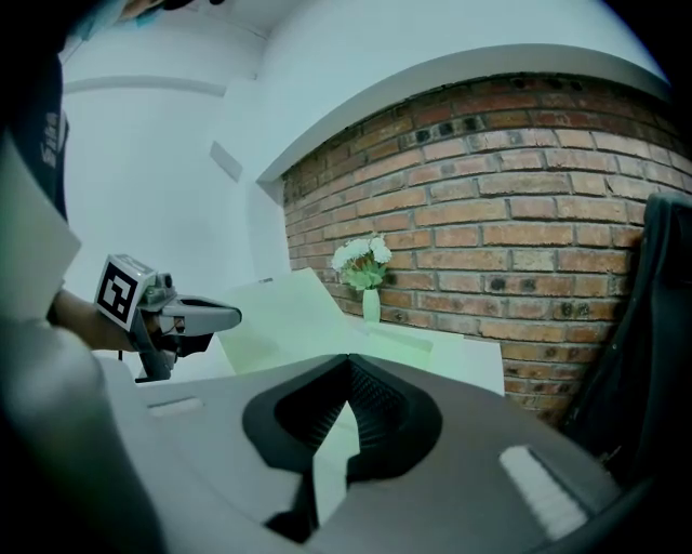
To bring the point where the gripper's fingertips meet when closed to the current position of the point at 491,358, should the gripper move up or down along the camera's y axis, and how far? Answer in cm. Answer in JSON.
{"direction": "down", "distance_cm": 13.1}

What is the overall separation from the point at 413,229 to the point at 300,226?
21.04 inches

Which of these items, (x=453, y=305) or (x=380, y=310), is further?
(x=380, y=310)

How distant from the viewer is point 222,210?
26.79 inches

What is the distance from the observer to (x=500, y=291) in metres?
0.309

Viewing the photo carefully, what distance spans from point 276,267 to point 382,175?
663 millimetres

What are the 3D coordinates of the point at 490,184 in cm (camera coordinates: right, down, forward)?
(33.3, -21.4, 28.0)

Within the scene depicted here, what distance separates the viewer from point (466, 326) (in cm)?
37.2

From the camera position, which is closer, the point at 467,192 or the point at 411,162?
the point at 467,192

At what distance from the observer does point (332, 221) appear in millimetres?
611

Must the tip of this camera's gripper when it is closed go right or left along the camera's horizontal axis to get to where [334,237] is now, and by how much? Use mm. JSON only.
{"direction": "left", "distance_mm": 44}

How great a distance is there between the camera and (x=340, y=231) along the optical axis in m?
0.596

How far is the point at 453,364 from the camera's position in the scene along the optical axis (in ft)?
0.739

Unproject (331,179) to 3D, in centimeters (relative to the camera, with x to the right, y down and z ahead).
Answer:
(-6.4, -37.7, 57.9)

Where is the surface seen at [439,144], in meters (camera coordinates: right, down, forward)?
(0.241, -0.346, 0.327)

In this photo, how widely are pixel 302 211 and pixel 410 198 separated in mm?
501

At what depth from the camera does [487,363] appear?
264mm

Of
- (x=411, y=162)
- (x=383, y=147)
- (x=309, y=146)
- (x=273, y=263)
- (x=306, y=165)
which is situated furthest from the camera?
(x=273, y=263)

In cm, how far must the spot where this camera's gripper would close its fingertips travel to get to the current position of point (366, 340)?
35.7

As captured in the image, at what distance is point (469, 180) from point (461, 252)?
0.596 feet

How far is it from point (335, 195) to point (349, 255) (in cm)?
28.4

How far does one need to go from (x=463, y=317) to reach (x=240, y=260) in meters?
0.960

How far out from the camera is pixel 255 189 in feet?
2.342

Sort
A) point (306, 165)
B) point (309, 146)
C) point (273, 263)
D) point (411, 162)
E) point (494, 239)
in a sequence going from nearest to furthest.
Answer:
point (494, 239)
point (411, 162)
point (309, 146)
point (306, 165)
point (273, 263)

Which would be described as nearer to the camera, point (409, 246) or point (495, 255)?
point (495, 255)

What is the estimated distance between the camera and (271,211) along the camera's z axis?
78.5cm

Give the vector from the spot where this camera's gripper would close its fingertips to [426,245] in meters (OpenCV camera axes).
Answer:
(0.218, -0.136, 0.304)
